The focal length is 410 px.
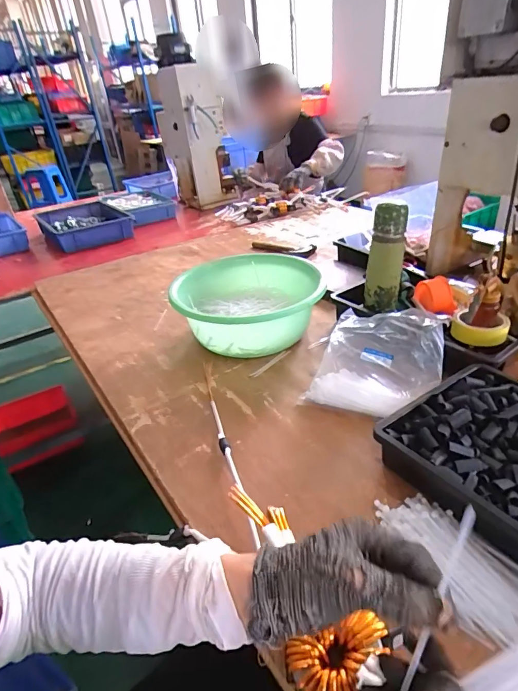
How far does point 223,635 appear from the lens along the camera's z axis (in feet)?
0.88

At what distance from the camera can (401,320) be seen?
754 millimetres

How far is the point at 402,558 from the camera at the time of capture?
10.32 inches

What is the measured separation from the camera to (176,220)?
5.856ft

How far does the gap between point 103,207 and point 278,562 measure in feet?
5.86

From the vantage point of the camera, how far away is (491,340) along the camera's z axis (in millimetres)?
722

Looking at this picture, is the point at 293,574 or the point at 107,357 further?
the point at 107,357

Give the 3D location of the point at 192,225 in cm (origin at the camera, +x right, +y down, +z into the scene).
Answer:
(-26.4, -47.5, 169.8)

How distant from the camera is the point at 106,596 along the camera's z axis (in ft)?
0.98

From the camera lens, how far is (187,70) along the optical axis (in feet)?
5.39

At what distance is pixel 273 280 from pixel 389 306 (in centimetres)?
27.0

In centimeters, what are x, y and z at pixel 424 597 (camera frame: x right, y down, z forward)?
(10.1, 15.4, 23.9)

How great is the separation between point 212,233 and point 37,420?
3.429 feet

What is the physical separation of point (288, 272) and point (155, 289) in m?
0.40

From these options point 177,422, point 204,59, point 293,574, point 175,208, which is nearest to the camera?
point 293,574

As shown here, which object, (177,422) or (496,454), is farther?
(177,422)

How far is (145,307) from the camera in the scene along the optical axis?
41.26 inches

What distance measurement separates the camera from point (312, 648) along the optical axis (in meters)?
0.34

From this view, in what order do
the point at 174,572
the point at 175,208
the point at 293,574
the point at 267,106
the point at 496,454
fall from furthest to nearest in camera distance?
1. the point at 267,106
2. the point at 175,208
3. the point at 496,454
4. the point at 174,572
5. the point at 293,574

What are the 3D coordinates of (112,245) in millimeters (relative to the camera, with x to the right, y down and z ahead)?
(-527, -356, 1536)

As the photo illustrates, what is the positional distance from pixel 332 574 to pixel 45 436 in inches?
65.16

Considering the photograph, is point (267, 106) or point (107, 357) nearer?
point (107, 357)

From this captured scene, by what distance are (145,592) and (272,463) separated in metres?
0.31
